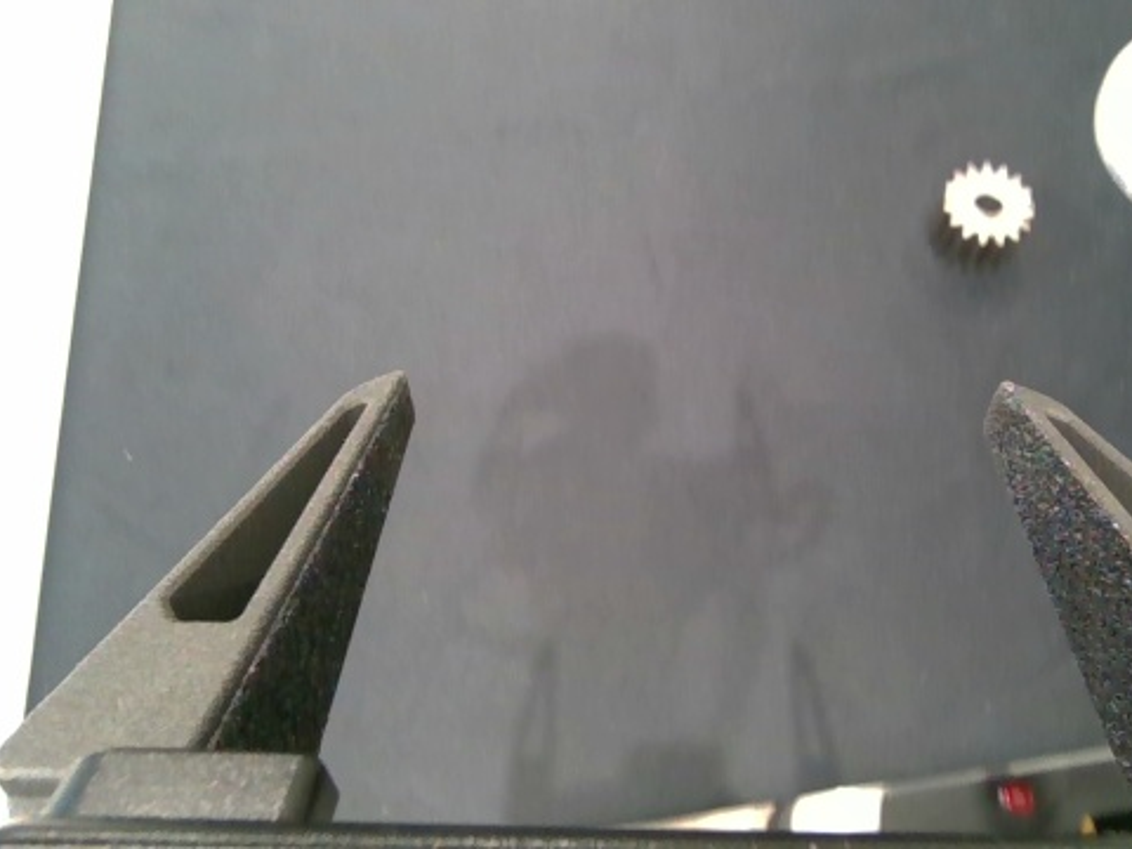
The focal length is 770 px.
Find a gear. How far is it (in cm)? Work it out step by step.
Position in the image: (991, 201)
Edge pixels: (980, 260), (995, 169)
Apparent span = √((995 - 980)² + (260 - 169)²) = 92 px
True span ≈ 4.5 cm
Distance = focal length × true span / apparent span = 770 × 4.5 / 92 = 37.7 cm
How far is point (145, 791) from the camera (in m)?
0.059
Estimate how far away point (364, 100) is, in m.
0.423
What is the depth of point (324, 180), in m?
0.405
